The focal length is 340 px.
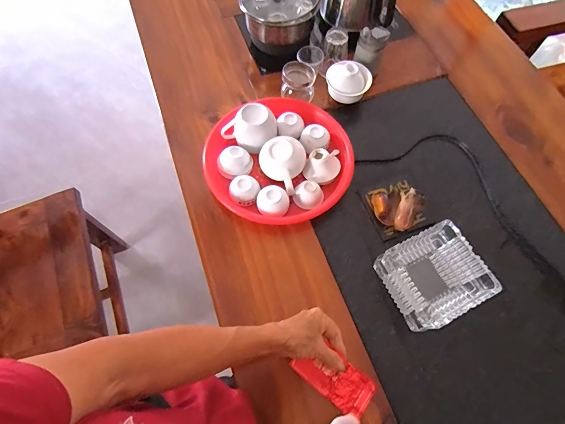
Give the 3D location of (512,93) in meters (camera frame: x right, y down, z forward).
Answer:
(0.459, -0.236, 0.681)

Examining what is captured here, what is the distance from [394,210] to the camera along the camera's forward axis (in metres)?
0.570

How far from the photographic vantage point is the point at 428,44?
30.26 inches

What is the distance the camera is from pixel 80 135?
1.504m

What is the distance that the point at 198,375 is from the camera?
0.366 metres

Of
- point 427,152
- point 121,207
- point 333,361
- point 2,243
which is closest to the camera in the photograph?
point 333,361

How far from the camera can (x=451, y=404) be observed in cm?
46.4

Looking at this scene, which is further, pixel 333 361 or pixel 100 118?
pixel 100 118

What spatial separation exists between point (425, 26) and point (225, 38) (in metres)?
0.464

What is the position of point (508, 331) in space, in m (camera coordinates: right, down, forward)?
(0.336, 0.177, 0.508)

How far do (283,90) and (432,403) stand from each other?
1.898 feet

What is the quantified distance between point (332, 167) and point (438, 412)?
1.273ft

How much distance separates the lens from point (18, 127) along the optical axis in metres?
1.393

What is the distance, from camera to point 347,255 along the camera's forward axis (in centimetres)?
55.3

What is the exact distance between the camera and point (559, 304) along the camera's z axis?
524 mm

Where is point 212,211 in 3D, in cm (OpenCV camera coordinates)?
(-12.1, 0.0, 58.9)

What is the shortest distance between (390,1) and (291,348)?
0.677 metres

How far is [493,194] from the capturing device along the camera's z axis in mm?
610

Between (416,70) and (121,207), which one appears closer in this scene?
(416,70)

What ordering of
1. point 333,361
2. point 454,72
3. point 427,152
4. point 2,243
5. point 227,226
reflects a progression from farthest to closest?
point 2,243 → point 454,72 → point 427,152 → point 227,226 → point 333,361

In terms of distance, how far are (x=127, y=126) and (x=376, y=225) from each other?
4.551 ft

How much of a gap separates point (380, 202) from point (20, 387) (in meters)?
0.502

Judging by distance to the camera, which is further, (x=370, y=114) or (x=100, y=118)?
(x=100, y=118)
